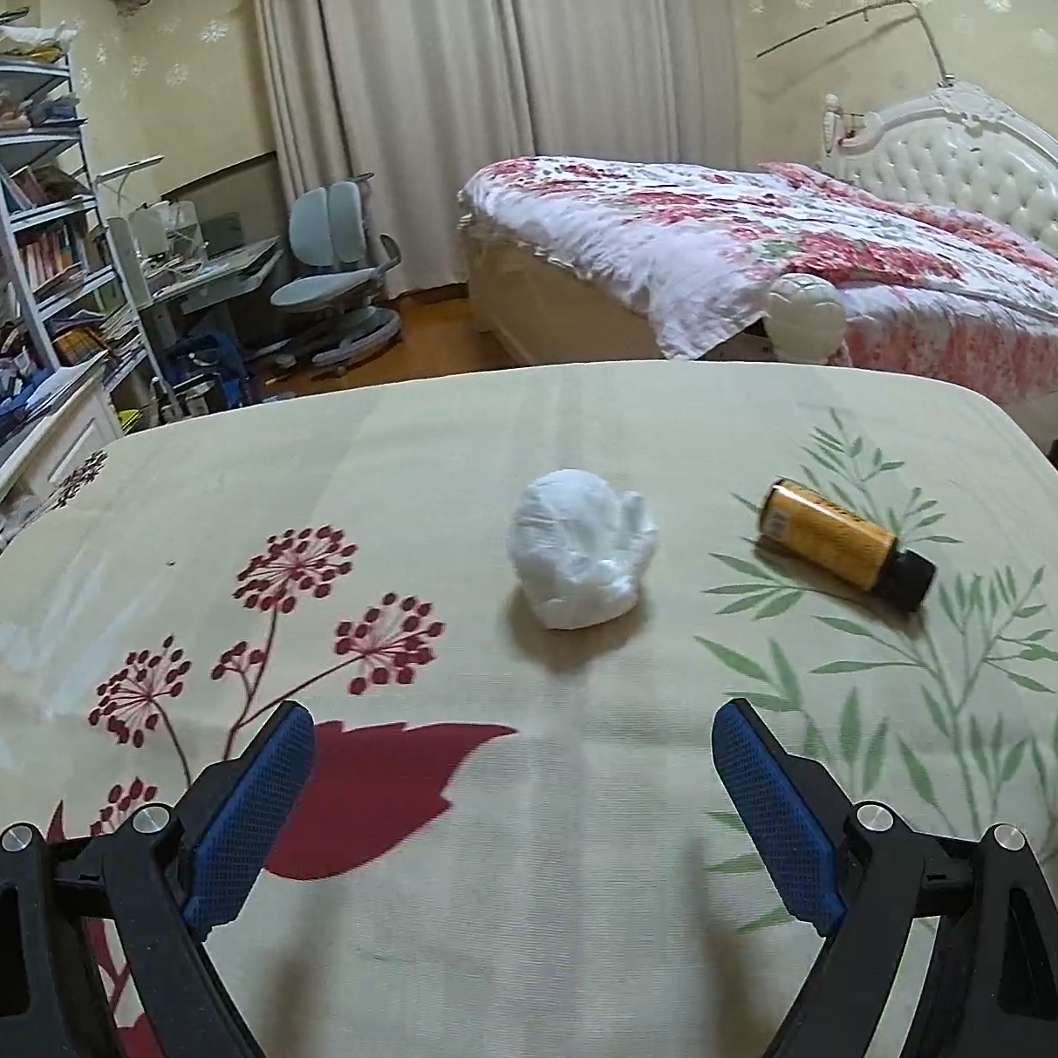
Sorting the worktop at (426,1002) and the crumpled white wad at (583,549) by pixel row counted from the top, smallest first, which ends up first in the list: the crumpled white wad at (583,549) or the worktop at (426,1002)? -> the crumpled white wad
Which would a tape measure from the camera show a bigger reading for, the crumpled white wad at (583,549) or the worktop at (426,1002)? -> the crumpled white wad
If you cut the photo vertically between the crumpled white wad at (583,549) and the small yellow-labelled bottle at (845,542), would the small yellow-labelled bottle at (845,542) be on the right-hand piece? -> yes
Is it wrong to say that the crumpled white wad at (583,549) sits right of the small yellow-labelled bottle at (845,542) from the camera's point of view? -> yes
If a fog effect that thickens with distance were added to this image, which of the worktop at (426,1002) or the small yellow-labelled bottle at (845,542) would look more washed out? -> the small yellow-labelled bottle
